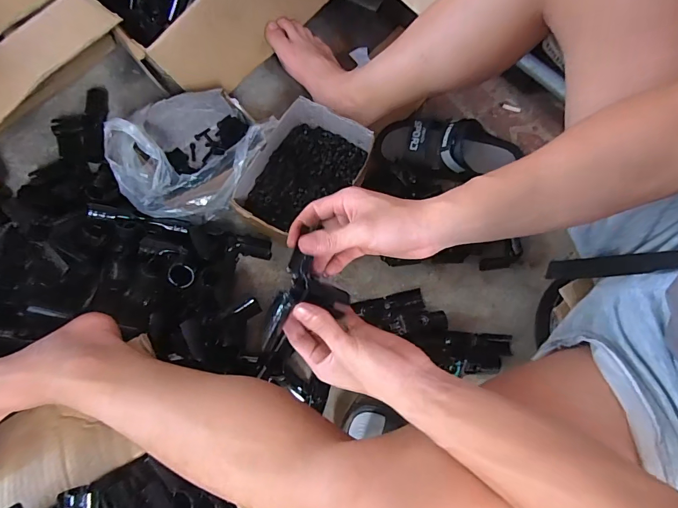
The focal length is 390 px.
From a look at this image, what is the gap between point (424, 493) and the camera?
12.40 inches

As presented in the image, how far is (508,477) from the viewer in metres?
0.30

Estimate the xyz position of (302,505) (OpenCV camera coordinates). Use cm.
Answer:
(-3.1, 21.9, 33.8)

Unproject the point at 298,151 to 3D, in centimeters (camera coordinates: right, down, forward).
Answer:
(-6.7, -16.9, 63.9)

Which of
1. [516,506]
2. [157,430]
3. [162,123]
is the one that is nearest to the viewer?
[516,506]

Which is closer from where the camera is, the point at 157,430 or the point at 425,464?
the point at 425,464

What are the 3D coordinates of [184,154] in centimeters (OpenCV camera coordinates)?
(-27.5, -17.6, 69.1)

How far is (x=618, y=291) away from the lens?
414 mm

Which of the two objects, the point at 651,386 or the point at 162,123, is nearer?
the point at 651,386

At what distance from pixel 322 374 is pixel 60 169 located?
0.61 m

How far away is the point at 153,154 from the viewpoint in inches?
21.86

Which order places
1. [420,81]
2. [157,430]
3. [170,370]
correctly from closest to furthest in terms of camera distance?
[157,430] < [170,370] < [420,81]

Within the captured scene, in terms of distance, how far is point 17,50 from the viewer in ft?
2.02

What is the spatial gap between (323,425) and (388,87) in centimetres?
44.0

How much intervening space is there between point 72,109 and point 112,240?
37.3 centimetres

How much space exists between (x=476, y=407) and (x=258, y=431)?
0.21 m

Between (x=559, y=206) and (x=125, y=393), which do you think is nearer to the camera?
(x=559, y=206)

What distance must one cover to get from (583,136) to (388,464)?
1.061ft

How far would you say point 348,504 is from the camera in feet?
1.06

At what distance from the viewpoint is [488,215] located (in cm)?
35.2

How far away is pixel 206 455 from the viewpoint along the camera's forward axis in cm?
37.5

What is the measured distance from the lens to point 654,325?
0.38 m

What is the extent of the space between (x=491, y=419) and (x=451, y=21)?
0.43m
